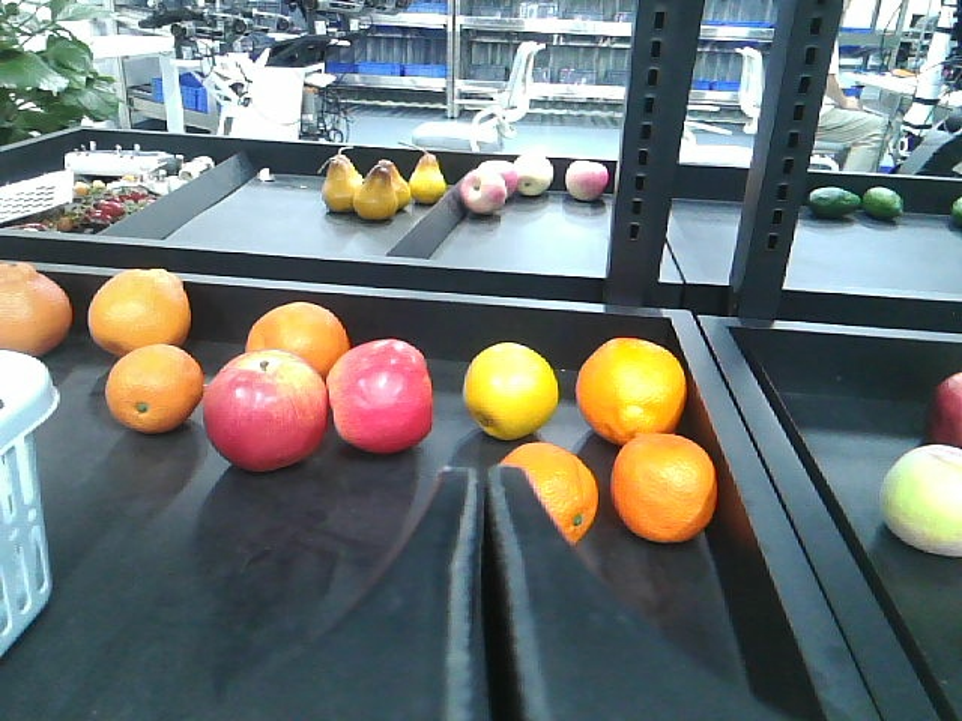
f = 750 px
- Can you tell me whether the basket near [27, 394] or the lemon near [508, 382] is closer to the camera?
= basket
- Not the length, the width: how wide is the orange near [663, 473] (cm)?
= 7.1
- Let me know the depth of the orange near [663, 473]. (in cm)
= 50.8
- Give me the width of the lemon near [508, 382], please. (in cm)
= 8.2
